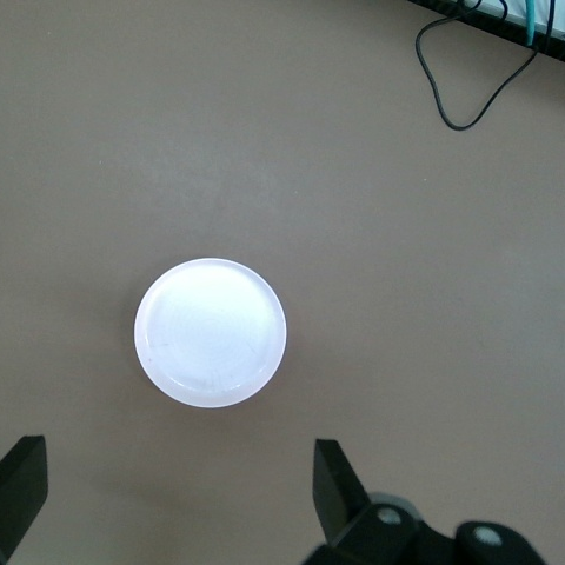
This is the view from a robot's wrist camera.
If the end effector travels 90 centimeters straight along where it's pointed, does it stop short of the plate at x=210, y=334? no
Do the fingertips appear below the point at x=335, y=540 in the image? no
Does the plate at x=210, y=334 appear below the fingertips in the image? no
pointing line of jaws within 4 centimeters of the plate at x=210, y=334 no
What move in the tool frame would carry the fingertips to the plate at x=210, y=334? right by 0.9 centimeters; down by 5.0 centimeters; forward by 40.0 centimeters
